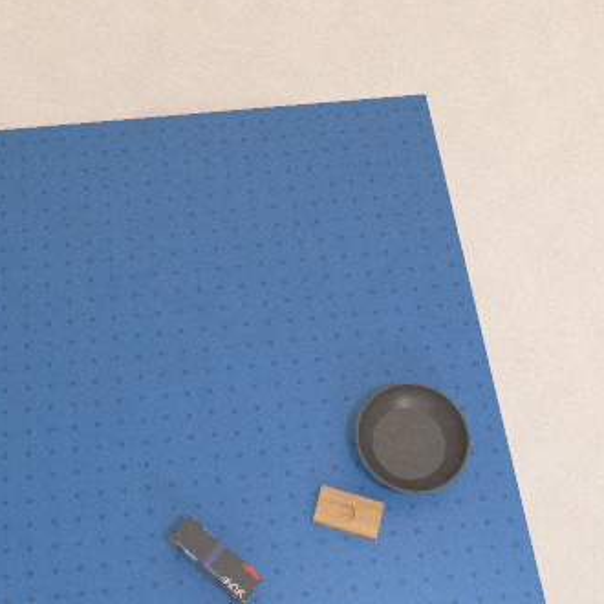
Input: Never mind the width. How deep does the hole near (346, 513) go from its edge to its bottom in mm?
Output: Around 6mm.
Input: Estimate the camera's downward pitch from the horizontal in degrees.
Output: Around 65°.
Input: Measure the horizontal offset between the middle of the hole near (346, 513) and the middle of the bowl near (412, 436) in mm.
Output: Around 100mm.
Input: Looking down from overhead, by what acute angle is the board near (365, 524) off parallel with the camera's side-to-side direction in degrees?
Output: Around 15°.
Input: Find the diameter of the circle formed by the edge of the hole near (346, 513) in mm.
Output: Around 18mm.
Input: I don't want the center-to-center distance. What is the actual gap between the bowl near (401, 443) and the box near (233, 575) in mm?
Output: Around 148mm.
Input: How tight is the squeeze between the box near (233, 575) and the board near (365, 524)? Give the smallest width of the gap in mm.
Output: Around 77mm.
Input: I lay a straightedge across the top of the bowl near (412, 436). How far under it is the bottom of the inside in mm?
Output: Around 24mm.
